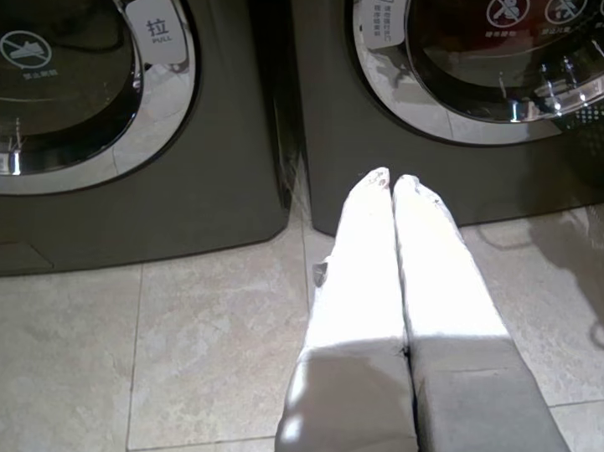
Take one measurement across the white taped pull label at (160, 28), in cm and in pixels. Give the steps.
True size ≈ 5.5 cm
Edges: (135, 38), (179, 22)
Size in the image = √((179 - 135)² + (38 - 22)²) = 47 px
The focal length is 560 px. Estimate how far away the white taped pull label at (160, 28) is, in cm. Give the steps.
Depth = focal length × true size / size in the image = 560 × 5.5 / 47 = 65.5 cm
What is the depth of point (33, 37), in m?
0.638
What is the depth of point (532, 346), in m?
1.028
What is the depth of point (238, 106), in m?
0.799
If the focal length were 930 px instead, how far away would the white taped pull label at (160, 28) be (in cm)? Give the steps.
Depth = focal length × true size / size in the image = 930 × 5.5 / 47 = 108.8 cm
